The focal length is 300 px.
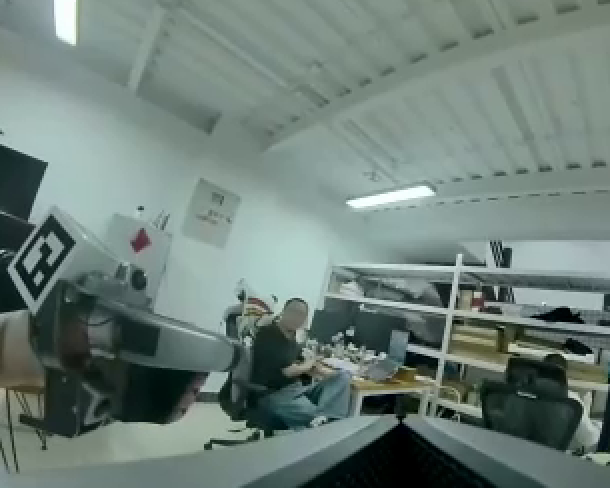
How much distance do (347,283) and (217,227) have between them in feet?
5.803

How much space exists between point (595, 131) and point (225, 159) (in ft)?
10.719

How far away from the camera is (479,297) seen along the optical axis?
2.253 meters

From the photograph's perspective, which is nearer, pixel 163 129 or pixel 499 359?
pixel 499 359

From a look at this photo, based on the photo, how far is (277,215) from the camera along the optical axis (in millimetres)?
3416

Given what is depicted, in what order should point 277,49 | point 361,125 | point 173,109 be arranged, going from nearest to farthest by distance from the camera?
point 277,49 → point 361,125 → point 173,109

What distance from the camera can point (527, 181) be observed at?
2269mm

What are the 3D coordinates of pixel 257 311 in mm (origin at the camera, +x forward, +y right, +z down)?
(2101, -337, 452)

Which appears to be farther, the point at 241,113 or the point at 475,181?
the point at 241,113

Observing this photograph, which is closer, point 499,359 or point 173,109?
point 499,359

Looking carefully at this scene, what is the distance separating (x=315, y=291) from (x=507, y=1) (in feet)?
10.774

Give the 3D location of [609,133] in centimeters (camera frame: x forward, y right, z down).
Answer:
(139.1, 206.8, -88.3)

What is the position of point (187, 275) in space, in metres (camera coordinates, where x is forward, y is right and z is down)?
(2.851, -1.093, 0.270)

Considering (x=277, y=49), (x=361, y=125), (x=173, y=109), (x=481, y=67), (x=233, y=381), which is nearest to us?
(x=481, y=67)

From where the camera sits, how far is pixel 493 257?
4221 millimetres

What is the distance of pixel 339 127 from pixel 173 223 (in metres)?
1.721

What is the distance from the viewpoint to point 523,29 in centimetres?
112.7

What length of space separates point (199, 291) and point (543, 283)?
10.308 ft

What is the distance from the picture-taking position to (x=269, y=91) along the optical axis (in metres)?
2.586

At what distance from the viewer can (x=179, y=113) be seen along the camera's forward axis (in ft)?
9.810

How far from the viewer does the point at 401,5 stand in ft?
4.622

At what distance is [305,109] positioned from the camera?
2.665 meters

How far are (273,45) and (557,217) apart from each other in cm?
295.3
